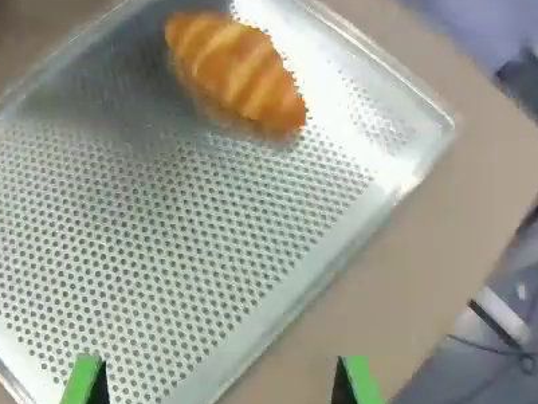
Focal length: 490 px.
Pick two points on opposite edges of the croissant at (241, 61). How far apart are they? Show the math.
True size: about 7.0 cm
Edges: (216, 105), (260, 29)
Apparent size = sqrt((260 - 216)^2 + (105 - 29)^2) = 88 px
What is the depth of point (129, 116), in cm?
39.0
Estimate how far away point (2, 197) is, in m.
0.372
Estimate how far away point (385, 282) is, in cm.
35.3
